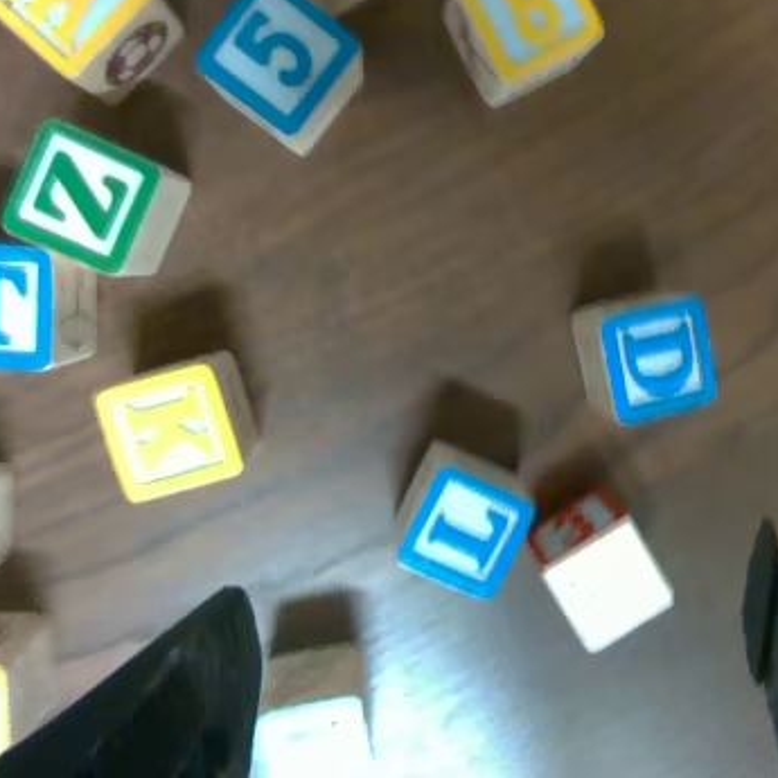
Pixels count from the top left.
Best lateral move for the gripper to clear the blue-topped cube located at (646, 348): left.
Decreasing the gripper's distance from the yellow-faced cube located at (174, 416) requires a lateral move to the left.
